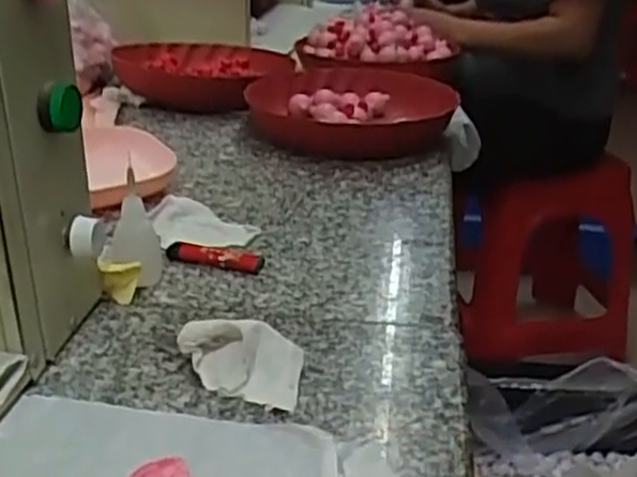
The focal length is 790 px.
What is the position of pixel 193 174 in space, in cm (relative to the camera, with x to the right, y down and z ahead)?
(-12.7, -6.5, 81.2)

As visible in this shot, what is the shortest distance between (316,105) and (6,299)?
602 millimetres

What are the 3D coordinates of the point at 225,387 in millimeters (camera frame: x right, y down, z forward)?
(-53, 86, 458)

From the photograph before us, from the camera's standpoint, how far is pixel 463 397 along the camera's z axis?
46.5 centimetres

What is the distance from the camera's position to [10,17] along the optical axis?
41.2 centimetres

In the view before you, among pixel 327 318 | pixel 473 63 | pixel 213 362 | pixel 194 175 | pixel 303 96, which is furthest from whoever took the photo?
pixel 473 63

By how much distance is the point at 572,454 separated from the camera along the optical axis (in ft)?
4.463

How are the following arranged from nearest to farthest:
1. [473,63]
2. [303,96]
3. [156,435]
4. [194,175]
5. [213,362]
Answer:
[156,435] < [213,362] < [194,175] < [303,96] < [473,63]

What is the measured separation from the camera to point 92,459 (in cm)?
40.3

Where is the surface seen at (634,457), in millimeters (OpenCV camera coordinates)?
(536, 372, 1330)

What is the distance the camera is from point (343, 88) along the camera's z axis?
3.301ft

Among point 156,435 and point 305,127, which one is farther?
point 305,127

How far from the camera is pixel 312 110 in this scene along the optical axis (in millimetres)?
990

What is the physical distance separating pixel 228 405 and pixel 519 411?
38.71 inches

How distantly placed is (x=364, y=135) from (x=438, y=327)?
33.8 centimetres

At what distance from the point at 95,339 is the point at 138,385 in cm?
6.4

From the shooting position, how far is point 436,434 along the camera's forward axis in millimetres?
429

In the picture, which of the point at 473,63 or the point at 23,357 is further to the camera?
the point at 473,63

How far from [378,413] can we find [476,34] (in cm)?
99.9

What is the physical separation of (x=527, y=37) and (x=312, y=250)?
34.89 inches

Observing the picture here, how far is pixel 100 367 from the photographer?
0.484 m

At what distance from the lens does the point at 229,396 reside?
45.4 centimetres

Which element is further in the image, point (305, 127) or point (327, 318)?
point (305, 127)
